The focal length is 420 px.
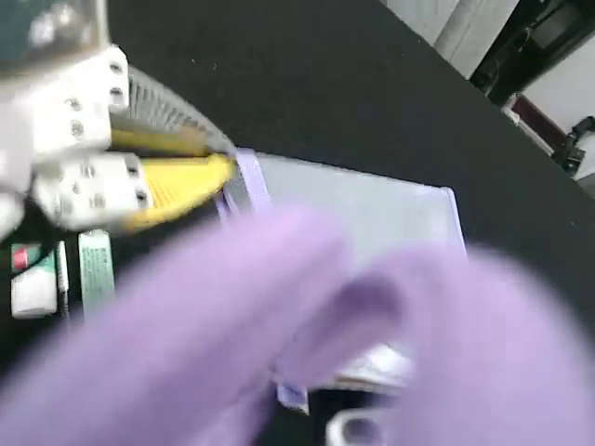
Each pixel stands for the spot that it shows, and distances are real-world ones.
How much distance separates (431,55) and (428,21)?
185 mm

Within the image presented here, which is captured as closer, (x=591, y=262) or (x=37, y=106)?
(x=37, y=106)

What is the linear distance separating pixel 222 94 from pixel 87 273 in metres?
0.162

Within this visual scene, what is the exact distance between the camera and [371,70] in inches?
14.95

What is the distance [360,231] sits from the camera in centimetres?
36.1

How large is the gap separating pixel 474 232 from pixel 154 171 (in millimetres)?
274

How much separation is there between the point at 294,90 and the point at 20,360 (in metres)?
0.259

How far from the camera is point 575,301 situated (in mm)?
352

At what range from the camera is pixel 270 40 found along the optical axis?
1.164 ft

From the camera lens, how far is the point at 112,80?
0.494 ft

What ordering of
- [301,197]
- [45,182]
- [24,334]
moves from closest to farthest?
[45,182], [24,334], [301,197]

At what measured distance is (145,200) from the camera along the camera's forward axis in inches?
5.82

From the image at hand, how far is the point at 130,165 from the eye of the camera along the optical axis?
0.478ft

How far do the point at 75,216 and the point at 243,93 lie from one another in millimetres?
227

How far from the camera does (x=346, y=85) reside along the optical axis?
363 millimetres

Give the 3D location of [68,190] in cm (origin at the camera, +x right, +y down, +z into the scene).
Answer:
(-6.4, -0.8, 12.1)

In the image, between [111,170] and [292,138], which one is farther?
[292,138]

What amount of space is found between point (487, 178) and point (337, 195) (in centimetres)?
14.1

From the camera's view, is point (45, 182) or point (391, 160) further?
point (391, 160)

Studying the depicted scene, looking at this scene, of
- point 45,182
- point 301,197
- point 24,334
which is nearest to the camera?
point 45,182

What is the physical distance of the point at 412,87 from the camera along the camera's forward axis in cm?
38.8

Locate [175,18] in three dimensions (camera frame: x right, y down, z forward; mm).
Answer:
(-92, -158, 332)

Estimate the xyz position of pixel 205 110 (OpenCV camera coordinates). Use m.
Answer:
(-0.063, -0.080, 0.309)
